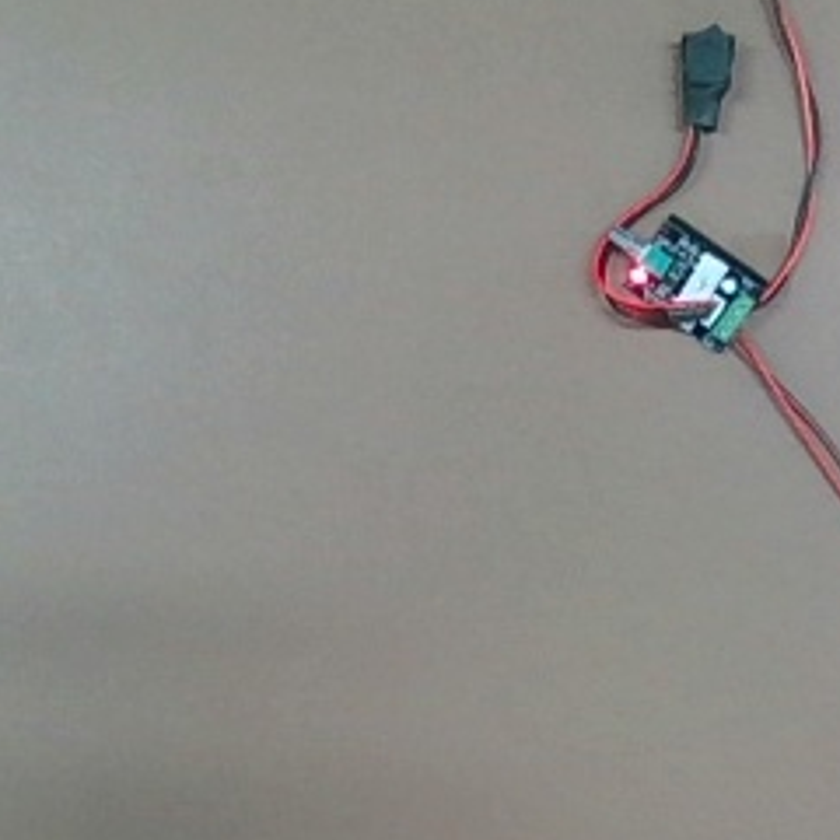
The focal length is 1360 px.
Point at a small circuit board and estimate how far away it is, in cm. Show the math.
Location: (687, 271)
Edge pixels: (638, 243), (744, 318)
Span in the image = √((744 − 638)² + (318 − 243)²) = 130 px
Physical span ≈ 5.2 cm
Depth = focal length × physical span ÷ span in the image = 1360 × 5.2 ÷ 130 = 54.4 cm
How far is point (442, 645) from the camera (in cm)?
57.8
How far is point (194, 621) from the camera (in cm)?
57.8
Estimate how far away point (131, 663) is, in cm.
58.1
